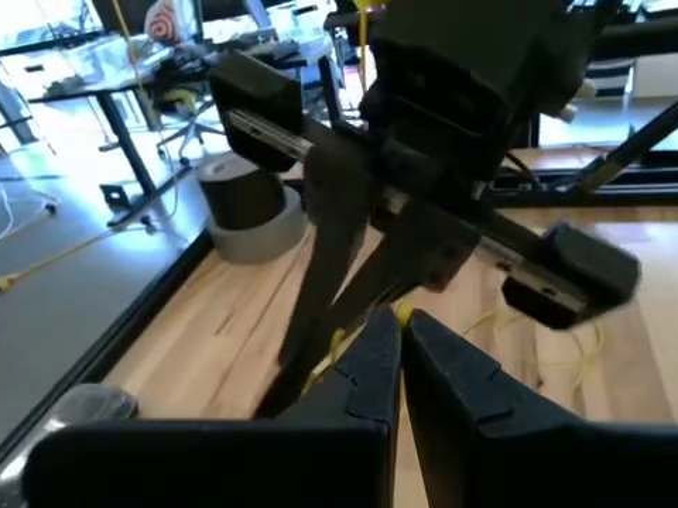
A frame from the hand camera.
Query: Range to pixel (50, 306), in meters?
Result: 2.333 meters
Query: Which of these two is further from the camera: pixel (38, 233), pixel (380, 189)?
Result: Pixel (38, 233)
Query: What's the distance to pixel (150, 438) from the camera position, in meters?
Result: 0.035 meters
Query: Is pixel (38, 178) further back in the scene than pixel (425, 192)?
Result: Yes
